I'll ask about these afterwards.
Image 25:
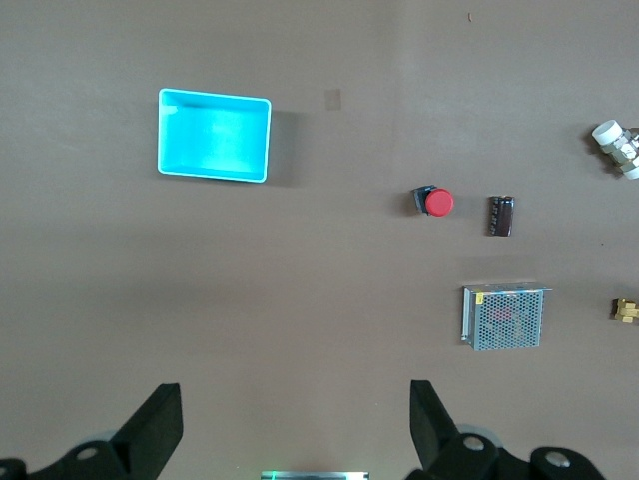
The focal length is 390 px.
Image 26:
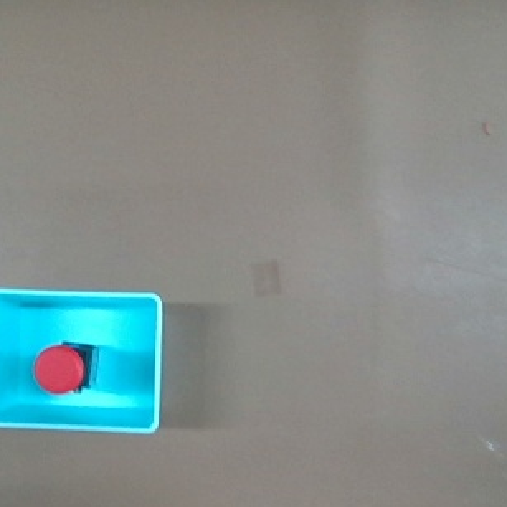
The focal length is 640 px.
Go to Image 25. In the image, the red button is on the right.
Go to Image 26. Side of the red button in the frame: left.
